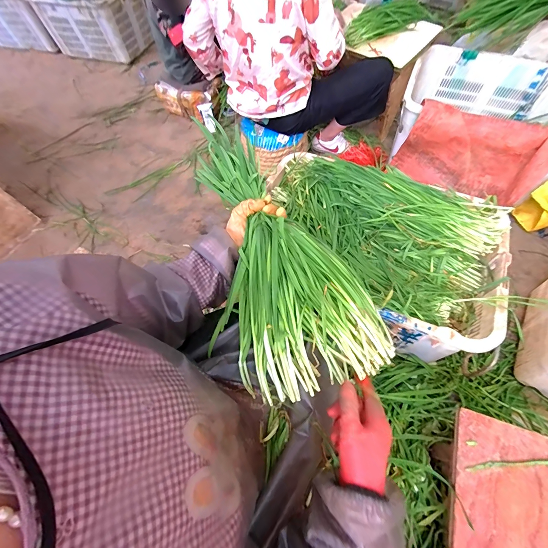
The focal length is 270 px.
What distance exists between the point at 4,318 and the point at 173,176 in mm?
1322

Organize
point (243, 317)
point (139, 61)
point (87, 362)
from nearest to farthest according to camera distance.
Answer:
point (87, 362)
point (243, 317)
point (139, 61)

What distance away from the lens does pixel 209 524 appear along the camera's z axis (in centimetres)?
23.5

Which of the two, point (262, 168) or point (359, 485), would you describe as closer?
point (359, 485)

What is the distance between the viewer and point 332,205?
74.0 cm

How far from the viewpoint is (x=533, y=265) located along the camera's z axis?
110.6 centimetres

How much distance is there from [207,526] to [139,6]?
2382mm

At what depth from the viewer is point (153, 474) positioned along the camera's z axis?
21.3 centimetres

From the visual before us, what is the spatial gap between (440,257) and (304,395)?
1.732 feet

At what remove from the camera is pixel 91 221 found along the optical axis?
49.80 inches

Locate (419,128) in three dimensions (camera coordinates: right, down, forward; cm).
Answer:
(53.8, -53.6, 99.7)

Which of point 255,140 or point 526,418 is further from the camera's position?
point 255,140

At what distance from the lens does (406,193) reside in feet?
2.441

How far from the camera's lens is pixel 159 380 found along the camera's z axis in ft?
0.864

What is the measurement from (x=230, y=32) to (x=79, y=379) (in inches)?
40.84

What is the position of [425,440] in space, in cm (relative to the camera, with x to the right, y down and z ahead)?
(33.2, 36.5, 59.2)

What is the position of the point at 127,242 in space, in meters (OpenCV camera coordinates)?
(-0.635, -0.138, 1.169)

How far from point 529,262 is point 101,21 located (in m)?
2.398

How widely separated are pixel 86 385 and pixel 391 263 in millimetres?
684

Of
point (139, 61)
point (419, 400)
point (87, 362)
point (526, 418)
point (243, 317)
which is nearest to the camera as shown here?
point (87, 362)

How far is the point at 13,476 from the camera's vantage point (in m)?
0.148

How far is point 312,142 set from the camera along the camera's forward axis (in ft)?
4.398

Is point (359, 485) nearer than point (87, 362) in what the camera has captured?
No
